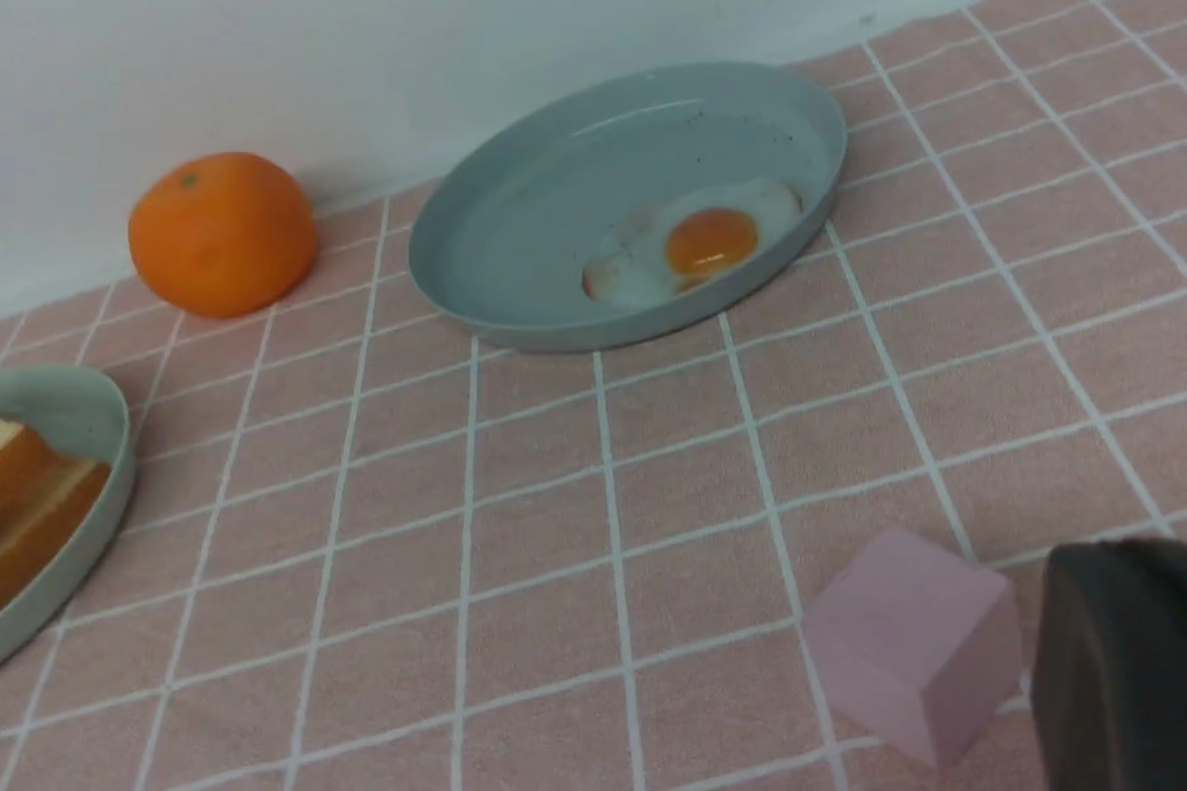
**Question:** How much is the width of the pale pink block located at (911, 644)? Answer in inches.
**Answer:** 2.0 inches

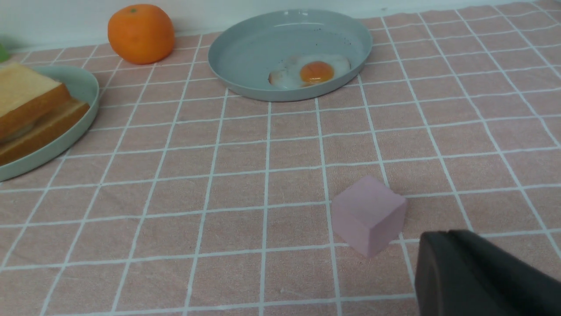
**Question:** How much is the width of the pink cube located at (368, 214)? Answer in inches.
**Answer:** 1.9 inches

